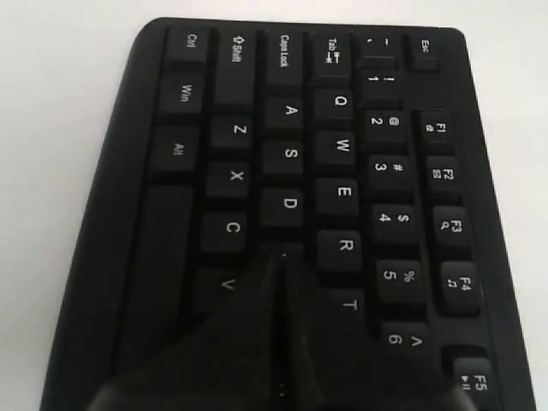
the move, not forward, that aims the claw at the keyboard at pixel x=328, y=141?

right: 19 mm, up: 36 mm

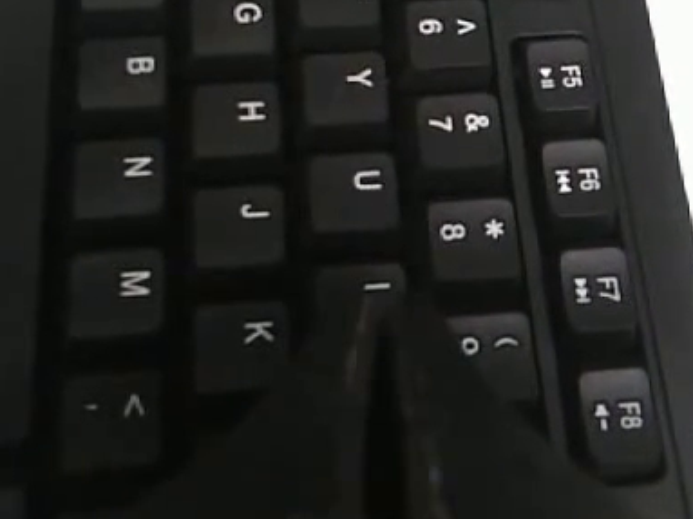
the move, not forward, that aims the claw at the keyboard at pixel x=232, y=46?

left: 25 mm, up: 37 mm

